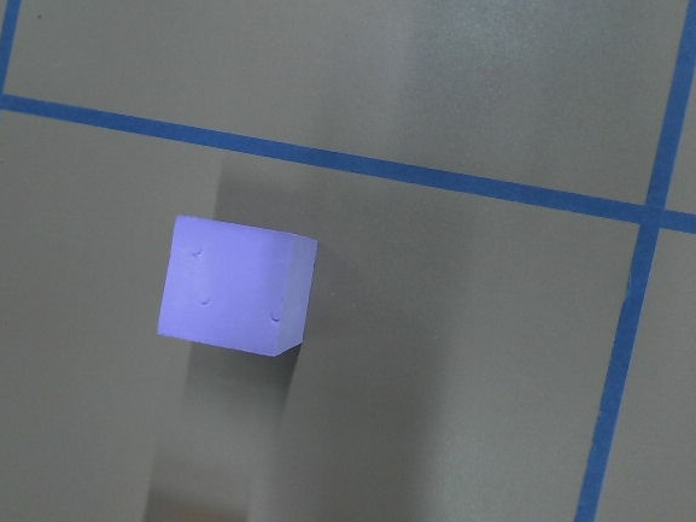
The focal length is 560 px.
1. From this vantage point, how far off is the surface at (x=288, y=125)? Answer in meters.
0.329
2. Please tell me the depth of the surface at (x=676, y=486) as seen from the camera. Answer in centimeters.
29.7
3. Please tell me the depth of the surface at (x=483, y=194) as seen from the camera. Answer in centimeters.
31.3
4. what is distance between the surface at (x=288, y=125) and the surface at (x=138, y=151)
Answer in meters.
0.096
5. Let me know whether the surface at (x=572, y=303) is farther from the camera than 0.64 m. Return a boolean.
false
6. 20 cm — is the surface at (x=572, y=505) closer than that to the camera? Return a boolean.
false
